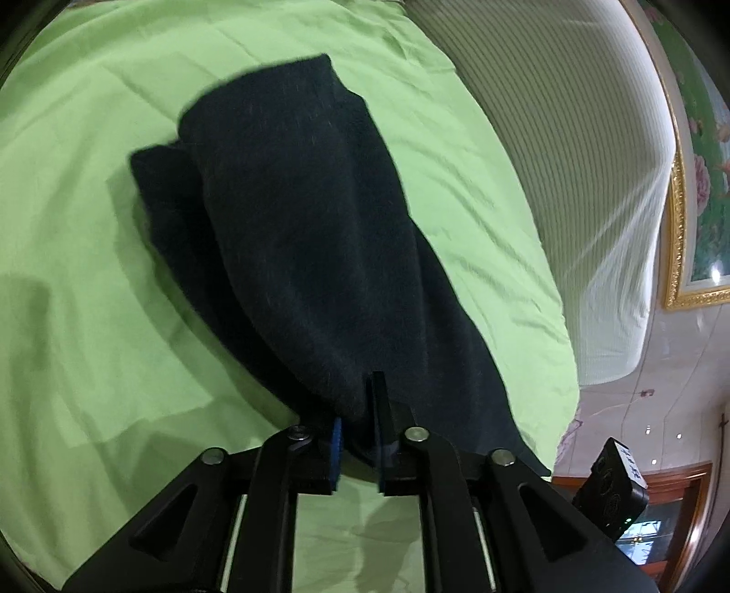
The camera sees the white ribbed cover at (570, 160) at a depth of 30.2 cm.
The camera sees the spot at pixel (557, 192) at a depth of 37.3 cm.
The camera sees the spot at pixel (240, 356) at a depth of 12.6 cm.
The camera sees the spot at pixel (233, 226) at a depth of 8.8 cm.
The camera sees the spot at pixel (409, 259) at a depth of 17.1 cm.
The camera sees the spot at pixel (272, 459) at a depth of 6.7 cm.
